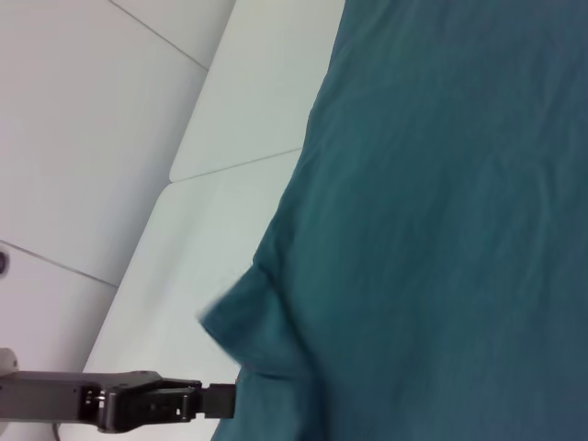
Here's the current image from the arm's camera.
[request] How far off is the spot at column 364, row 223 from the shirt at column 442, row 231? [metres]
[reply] Approximately 0.079 metres.
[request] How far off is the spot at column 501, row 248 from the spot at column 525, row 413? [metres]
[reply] Approximately 0.100 metres.
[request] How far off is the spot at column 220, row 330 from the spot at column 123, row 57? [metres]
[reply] Approximately 0.503 metres.
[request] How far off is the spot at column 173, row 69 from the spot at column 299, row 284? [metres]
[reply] Approximately 0.538 metres.
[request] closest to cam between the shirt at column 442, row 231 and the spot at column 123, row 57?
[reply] The shirt at column 442, row 231, I think.
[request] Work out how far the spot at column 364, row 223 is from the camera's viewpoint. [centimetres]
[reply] The camera is 45.1 centimetres from the spot at column 364, row 223.
